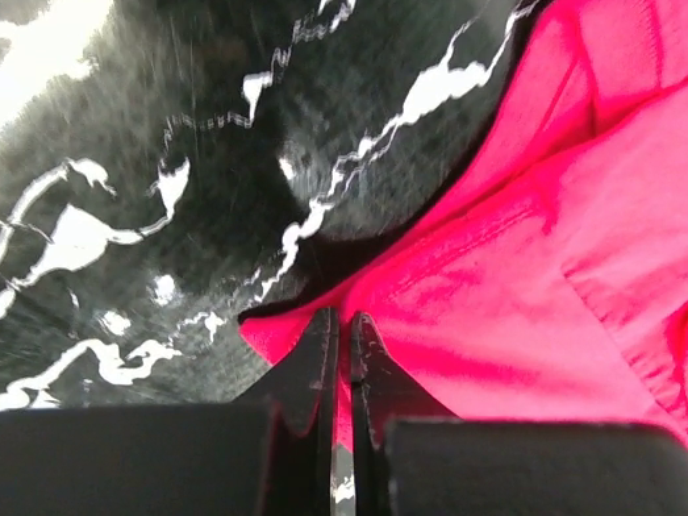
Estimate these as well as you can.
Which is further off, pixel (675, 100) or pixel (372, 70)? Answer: pixel (675, 100)
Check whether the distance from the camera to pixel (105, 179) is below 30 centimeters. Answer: Yes.
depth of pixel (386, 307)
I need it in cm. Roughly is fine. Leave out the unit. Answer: 17
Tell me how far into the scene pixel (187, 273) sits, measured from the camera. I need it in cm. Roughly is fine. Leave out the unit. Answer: 15
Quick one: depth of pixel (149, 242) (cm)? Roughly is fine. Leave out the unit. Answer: 14
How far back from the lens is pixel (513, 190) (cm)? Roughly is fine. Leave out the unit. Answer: 16
